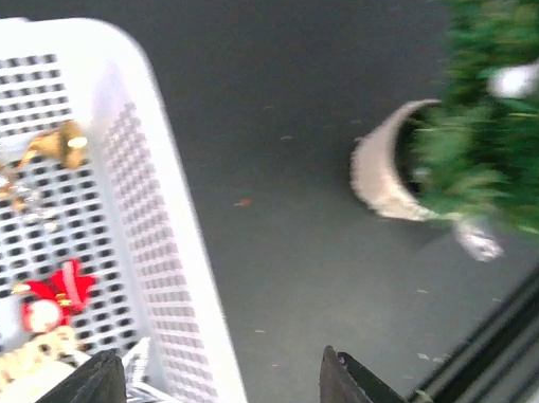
Assuming grippers parked at each side edge of the image and the closer one picks things up, will the left gripper pick up the basket near <11, 78>?
A) yes
B) no
A)
To move the basket near <11, 78> farther from the frame's centre, would a left or right pan of the camera help?
A) right
B) left
A)
